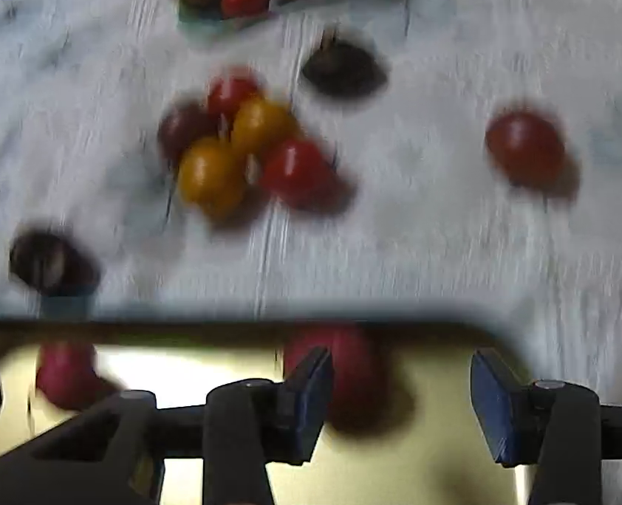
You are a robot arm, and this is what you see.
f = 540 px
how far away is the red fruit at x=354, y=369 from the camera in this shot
208 mm.
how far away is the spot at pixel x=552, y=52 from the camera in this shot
280 mm.
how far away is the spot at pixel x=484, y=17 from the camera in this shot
304 mm.
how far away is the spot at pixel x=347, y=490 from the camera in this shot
214 mm.
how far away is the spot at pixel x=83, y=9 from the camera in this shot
406 mm.
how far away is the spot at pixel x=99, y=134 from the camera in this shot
321 mm.
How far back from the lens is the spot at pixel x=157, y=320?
Its depth is about 266 mm.
